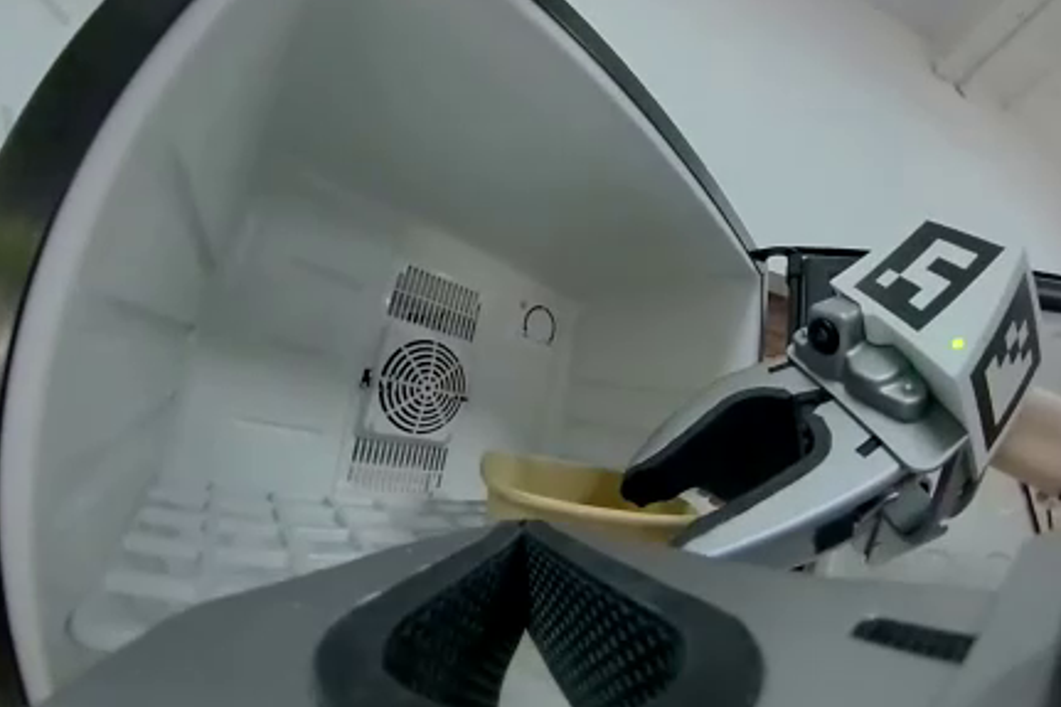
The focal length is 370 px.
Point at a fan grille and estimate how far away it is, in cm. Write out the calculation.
Location: (424, 375)
Opposite edges: (389, 419), (453, 354)
Size in the image = √((453 - 389)² + (419 - 354)²) = 91 px
Actual size ≈ 7.8 cm
Depth = focal length · actual size / size in the image = 370 · 7.8 / 91 = 31.7 cm
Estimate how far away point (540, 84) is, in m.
0.152
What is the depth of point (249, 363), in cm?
22.7
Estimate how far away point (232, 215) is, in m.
0.188
